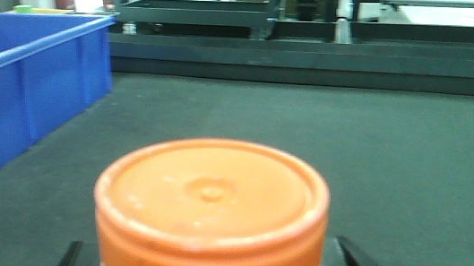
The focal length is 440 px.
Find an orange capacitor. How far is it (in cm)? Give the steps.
Location: (211, 224)
Opposite edges: (100, 257), (321, 257)
Apparent size = 321 − 100 = 221 px
Actual size ≈ 3.9 cm
Depth = focal length × actual size / apparent size = 440 × 3.9 / 221 = 7.8 cm
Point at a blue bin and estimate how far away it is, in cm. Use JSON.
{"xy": [2, 77], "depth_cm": 66.4}
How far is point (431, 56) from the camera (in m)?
0.962
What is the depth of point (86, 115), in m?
0.894
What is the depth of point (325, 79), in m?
1.026
